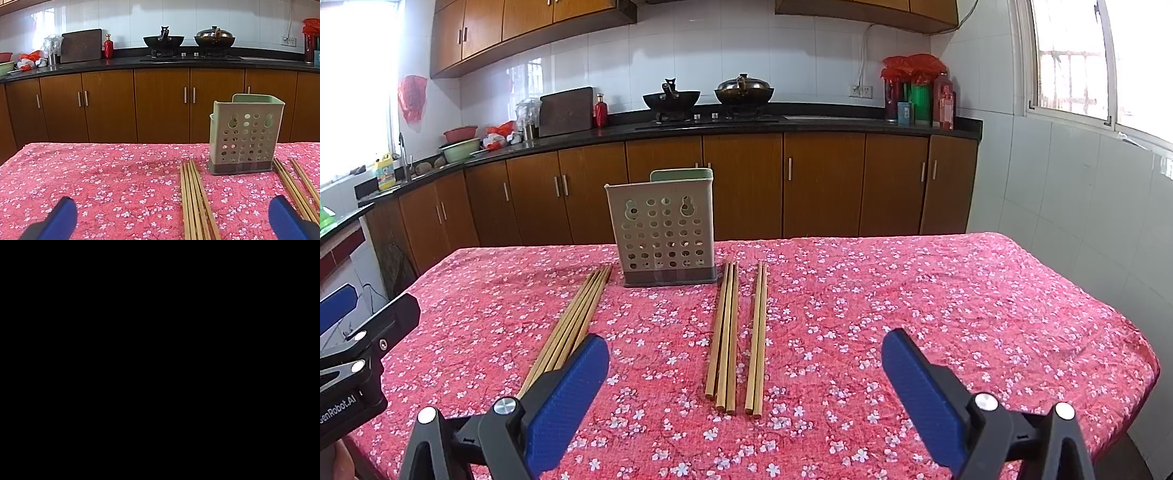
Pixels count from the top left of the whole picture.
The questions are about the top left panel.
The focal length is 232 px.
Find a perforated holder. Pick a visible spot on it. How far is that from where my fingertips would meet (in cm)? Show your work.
Where the fingertips would meet: at (173, 195), depth ≈ 13.1 cm
Perforated holder: at (245, 134), depth ≈ 40.7 cm
Ahead = object depth - fingertip depth = 40.7 - 13.1 = 27.6 cm
Right of the fingertips ≈ 12.9 cm
Down from the fingertips ≈ -3.6 cm
Straight-line distance = sqrt(ahead^2 + right^2 + down^2) = sqrt(27.6^2 + 12.9^2 + (-3.6)^2) = 30.7 cm
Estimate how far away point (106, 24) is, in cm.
191.4
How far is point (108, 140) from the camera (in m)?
1.699
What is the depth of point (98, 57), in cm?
193.8
